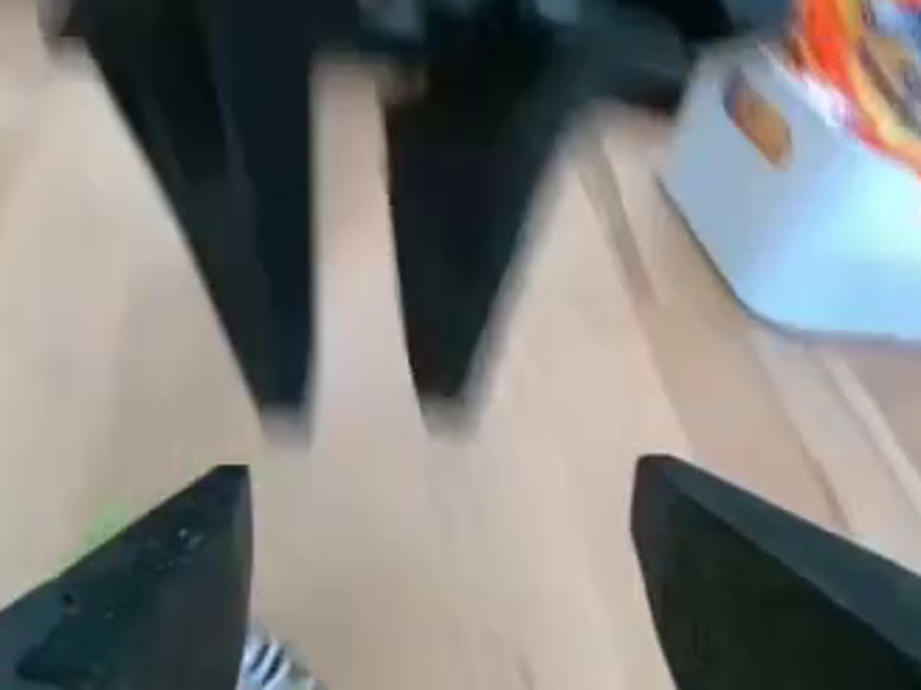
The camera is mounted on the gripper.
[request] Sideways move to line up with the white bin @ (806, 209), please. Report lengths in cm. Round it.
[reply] 16 cm right
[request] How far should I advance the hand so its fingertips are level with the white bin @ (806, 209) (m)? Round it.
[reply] 0.25 m
